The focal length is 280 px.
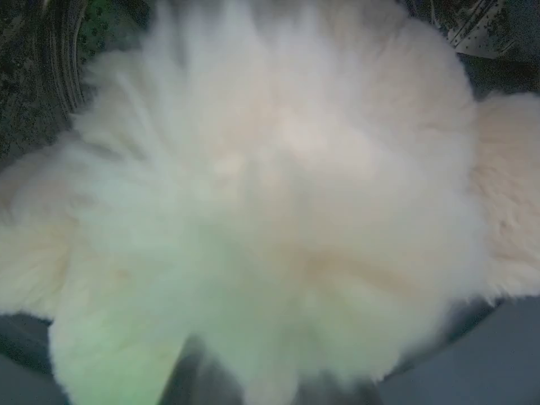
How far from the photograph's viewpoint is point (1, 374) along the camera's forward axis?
0.395 ft

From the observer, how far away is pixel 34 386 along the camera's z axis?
0.13 meters

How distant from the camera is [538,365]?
132 mm

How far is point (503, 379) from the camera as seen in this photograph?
0.14 meters

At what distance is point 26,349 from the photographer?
13.6cm
